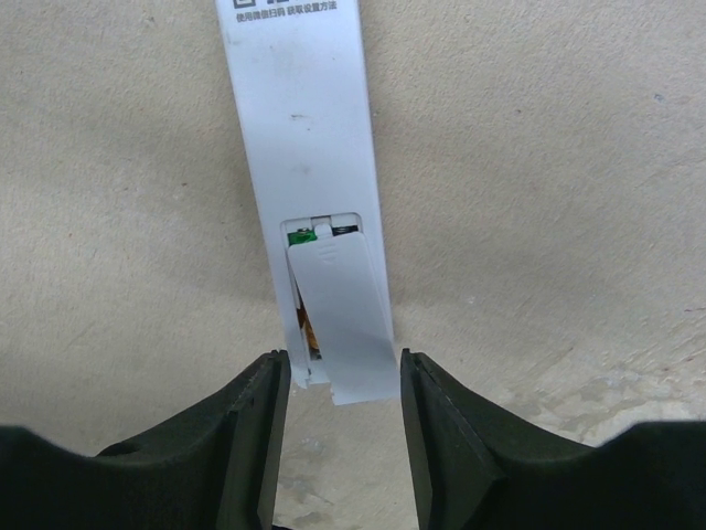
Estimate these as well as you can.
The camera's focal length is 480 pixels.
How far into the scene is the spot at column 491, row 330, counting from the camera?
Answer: about 178 millimeters
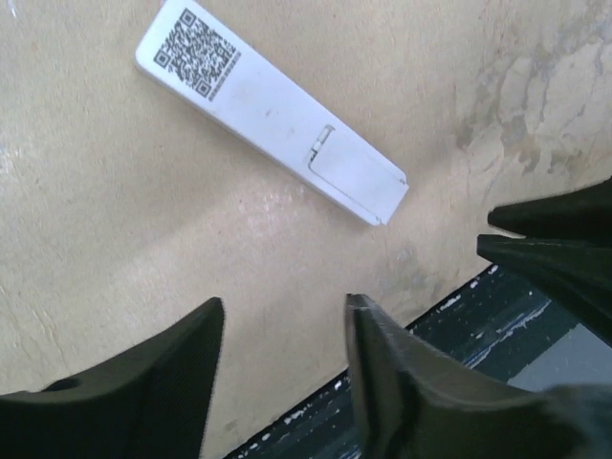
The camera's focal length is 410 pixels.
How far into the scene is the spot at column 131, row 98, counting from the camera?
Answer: about 187 millimeters
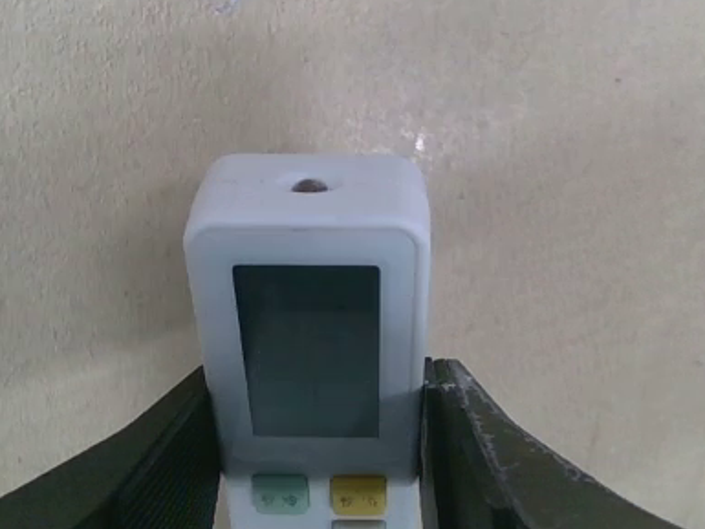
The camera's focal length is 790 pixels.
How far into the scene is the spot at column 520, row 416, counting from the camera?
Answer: about 205 millimeters
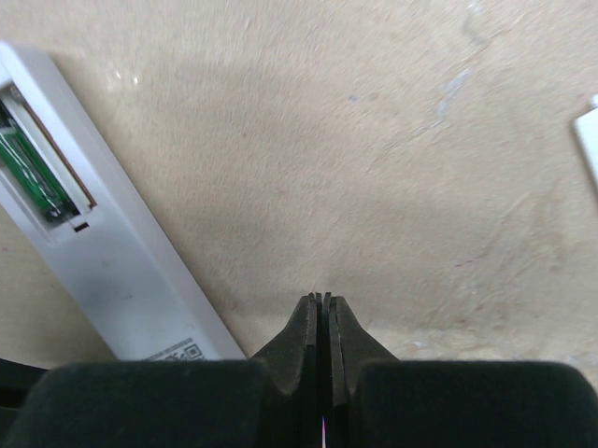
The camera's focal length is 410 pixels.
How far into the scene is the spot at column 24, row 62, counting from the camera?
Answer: about 135 millimeters
